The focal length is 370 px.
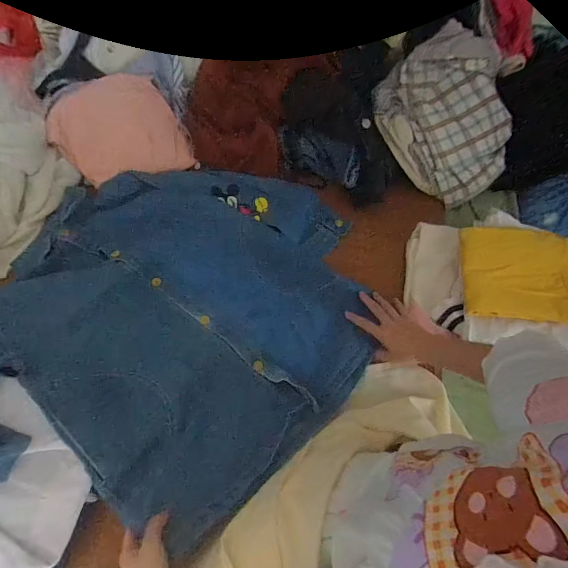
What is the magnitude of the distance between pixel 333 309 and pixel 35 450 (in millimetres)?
497

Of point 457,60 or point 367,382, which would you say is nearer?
point 367,382

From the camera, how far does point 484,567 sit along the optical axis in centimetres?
18.0

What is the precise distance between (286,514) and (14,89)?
3.339ft

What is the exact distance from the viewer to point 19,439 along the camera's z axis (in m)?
0.525

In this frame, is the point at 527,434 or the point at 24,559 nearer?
the point at 527,434

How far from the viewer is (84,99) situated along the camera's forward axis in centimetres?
75.6

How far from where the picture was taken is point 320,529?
0.404 meters

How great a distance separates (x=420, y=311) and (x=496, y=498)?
46.0 centimetres

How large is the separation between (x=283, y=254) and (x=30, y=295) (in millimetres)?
456

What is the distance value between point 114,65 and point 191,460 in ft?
2.711

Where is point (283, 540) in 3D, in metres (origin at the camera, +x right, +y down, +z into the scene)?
(-0.001, 0.293, 0.418)

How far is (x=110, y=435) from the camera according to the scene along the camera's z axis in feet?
1.785

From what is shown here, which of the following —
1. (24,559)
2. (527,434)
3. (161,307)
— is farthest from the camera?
(161,307)

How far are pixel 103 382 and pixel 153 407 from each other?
0.309 feet

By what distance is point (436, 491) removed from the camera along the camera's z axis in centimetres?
25.2

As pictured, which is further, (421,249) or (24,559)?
(421,249)

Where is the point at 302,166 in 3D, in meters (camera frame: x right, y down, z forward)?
(0.040, -0.246, 0.767)

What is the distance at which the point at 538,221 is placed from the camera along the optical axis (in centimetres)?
77.0

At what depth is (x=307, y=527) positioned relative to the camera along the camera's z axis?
0.414 metres

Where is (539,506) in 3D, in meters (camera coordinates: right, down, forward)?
(0.126, 0.110, 0.178)

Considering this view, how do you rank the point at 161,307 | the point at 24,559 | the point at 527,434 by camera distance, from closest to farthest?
the point at 527,434
the point at 24,559
the point at 161,307

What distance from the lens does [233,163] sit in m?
0.768
